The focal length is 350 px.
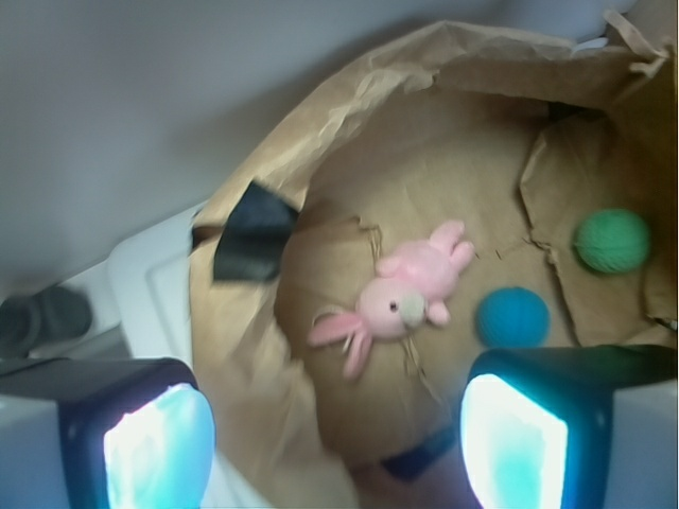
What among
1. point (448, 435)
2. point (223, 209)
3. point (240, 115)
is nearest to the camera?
point (223, 209)

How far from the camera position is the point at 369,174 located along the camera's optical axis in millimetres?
221

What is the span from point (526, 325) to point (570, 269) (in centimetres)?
6.3

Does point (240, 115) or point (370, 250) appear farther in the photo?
point (370, 250)

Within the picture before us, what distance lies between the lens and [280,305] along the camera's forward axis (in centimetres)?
21.9

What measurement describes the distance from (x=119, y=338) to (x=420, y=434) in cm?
20.5

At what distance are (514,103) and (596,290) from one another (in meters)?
0.132

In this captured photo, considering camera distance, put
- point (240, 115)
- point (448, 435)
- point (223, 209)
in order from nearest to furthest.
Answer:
point (223, 209), point (240, 115), point (448, 435)

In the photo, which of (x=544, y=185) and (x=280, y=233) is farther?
(x=544, y=185)

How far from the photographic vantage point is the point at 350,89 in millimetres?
128

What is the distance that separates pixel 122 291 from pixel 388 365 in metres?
0.180

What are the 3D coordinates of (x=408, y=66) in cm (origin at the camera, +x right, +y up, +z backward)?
(3.5, 7.9, -13.9)

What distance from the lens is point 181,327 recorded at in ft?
0.740

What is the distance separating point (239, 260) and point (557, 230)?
20.8cm

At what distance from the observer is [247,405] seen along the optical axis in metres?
0.120

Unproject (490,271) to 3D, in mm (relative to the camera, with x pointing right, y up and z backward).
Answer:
(108, -8, -222)

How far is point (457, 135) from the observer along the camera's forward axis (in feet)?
0.731

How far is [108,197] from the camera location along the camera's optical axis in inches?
7.12

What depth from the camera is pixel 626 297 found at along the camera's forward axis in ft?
0.704

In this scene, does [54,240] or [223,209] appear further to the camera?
[54,240]

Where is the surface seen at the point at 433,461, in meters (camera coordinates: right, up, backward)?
(0.068, -0.124, -0.208)

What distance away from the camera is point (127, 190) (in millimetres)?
183

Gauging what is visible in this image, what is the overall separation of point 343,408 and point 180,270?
135mm
